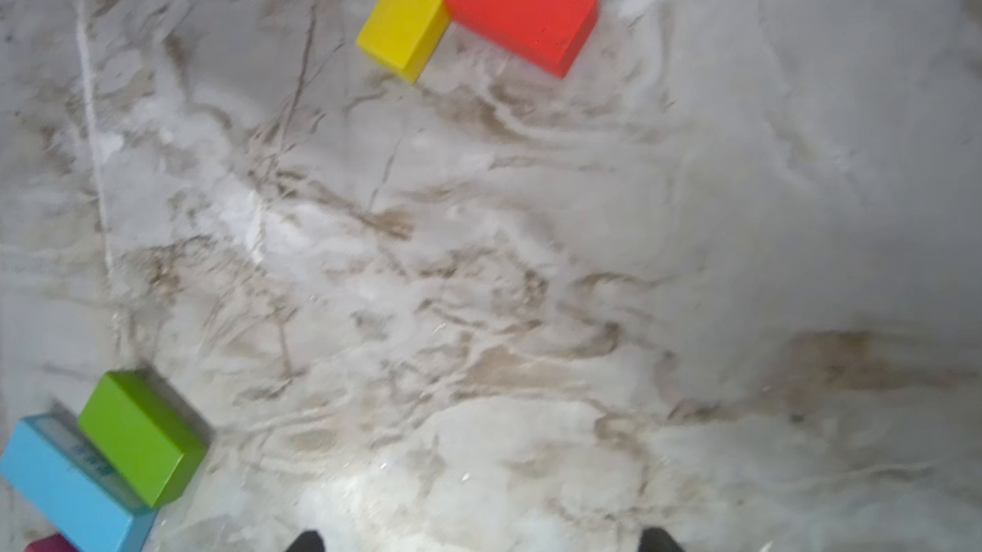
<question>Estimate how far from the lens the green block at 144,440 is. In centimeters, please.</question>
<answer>21.5 centimeters</answer>
